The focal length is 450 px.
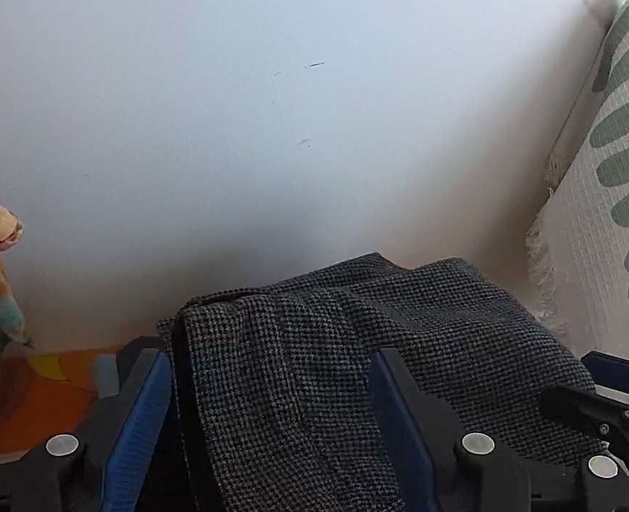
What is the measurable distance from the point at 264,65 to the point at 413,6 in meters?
0.109

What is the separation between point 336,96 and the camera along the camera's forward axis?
0.887 ft

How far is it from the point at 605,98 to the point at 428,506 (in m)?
0.465

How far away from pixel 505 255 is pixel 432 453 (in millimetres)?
524

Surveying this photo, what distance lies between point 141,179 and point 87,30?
0.094 metres

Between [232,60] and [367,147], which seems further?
[367,147]

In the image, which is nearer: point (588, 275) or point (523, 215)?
point (588, 275)

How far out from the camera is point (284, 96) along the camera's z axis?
0.826 ft

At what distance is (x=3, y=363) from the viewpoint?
0.266 metres

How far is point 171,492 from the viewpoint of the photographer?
16.5 cm

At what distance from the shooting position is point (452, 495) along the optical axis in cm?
6.8

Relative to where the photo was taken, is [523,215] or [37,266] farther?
[523,215]

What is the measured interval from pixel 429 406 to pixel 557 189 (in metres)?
0.424

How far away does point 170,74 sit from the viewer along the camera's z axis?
8.20 inches

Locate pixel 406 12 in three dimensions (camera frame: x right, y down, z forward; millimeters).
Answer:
(62, -155, 251)

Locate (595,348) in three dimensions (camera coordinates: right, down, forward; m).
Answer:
(0.291, 0.095, 0.384)

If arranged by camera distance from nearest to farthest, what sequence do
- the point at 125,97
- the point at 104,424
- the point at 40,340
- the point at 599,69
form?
the point at 104,424 < the point at 125,97 < the point at 40,340 < the point at 599,69

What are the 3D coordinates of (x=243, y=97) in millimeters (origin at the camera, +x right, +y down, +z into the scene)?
(-39, -90, 240)

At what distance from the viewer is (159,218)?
10.38 inches

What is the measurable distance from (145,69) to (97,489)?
0.199 meters

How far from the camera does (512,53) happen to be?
0.322 m

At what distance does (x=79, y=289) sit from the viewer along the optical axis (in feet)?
0.871

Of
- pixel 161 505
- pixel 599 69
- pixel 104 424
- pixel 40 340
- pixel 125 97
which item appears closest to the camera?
pixel 104 424
